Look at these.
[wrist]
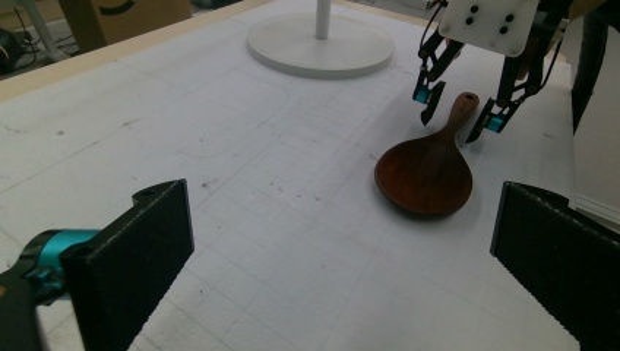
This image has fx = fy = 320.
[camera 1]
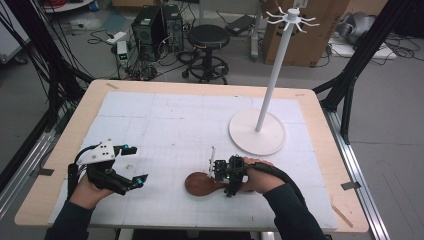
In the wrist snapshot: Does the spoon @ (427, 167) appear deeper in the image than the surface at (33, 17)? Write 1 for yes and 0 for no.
0

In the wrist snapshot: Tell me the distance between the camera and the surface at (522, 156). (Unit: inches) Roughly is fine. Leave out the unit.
12

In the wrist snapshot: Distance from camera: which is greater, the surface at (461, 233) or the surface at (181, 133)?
surface at (181, 133)

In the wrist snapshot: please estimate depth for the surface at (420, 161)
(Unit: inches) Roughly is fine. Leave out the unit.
11

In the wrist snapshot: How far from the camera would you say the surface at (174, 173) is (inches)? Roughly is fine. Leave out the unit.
10

